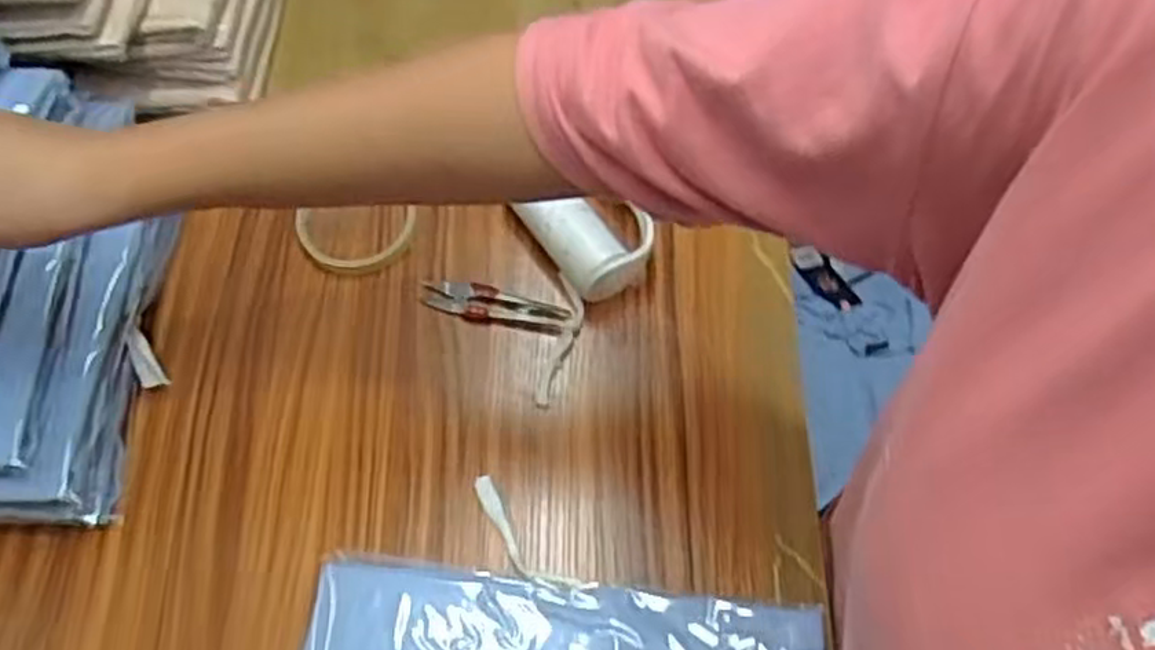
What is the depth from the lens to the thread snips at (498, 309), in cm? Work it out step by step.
Edge pixels: (423, 290), (574, 324)
Actual span across the view ≈ 10.4 cm
Span in pixels = √((574 - 423)² + (324 - 290)²) = 155 px
Focal length ≈ 910 px
Distance = focal length · actual span / span in pixels = 910 · 10.4 / 155 = 61.1 cm
